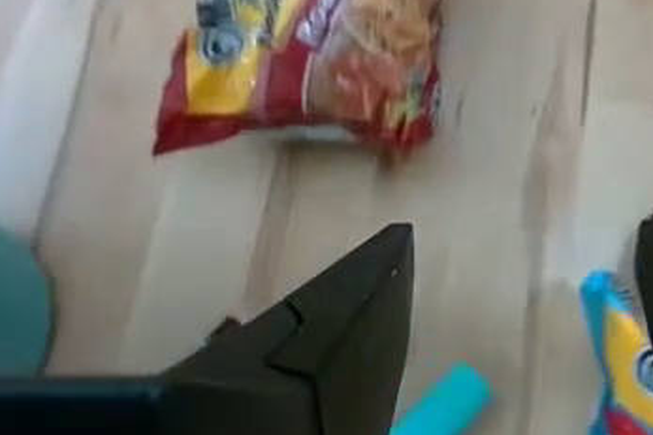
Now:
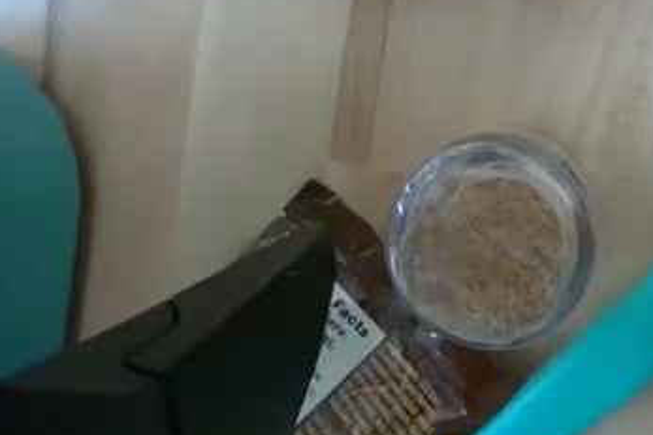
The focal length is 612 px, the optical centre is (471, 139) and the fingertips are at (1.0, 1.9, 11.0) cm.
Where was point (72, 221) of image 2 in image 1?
[42, 343]
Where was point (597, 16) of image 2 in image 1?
[420, 211]
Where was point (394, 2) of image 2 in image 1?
[293, 201]
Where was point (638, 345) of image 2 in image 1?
[448, 417]
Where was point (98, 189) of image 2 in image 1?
[61, 328]
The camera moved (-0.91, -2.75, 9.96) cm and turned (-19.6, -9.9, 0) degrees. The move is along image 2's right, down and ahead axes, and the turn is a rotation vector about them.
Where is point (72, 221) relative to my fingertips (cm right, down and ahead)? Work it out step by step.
Match in image 1: (42, 343)
Lens distortion: small
With the camera's turn undone = (42, 343) rotated by (19.6, 9.9, 0) degrees = (200, 118)
Parallax in x = 200 - 72 = 128 px
Pixels from centre = 200 - 471 = -271 px
Depth = (focal length × move right - pixels from centre × move ahead) / parallax = (612 × (-0.91) - (-271) × 9.96) / 128 = (-556.92 - (-2699.16)) / 128 = 2142.24 / 128 = 16.7 cm
Right of the camera = (x - centre x) × depth / focal length = (72 - 471) × 16.7 / 612 = -10.9 cm
Down from the camera = (y - centre y) × depth / focal length = (221 - 139) × 16.7 / 612 = 2.2 cm
From the fingertips = (right, down, depth) - fingertips = (-10.9, 2.2, 16.7) - (1.0, 1.9, 11.0) = (-11.9, 0.3, 5.7) cm
Between the fingers? no
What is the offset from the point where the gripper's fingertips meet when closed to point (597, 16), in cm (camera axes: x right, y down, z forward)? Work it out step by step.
Match in image 1: (420, 211)
Lens distortion: small
With the camera's turn undone = (420, 211) rotated by (19.6, 9.9, 0) degrees = (527, -2)
Parallax in x = 527 - 597 = -70 px
Pixels from centre = 527 - 471 = 56 px
Depth = (focal length × move right - pixels from centre × move ahead) / parallax = (612 × (-0.91) - 56 × 9.96) / (-70) = (-556.92 - 557.76) / (-70) = -1114.68 / (-70) = 15.9 cm
Right of the camera = (x - centre x) × depth / focal length = (597 - 471) × 15.9 / 612 = 3.3 cm
Down from the camera = (y - centre y) × depth / focal length = (16 - 139) × 15.9 / 612 = -3.2 cm
From the fingertips = (right, down, depth) - fingertips = (3.3, -3.2, 15.9) - (1.0, 1.9, 11.0) = (2.3, -5.1, 4.9) cm
Between the fingers? no
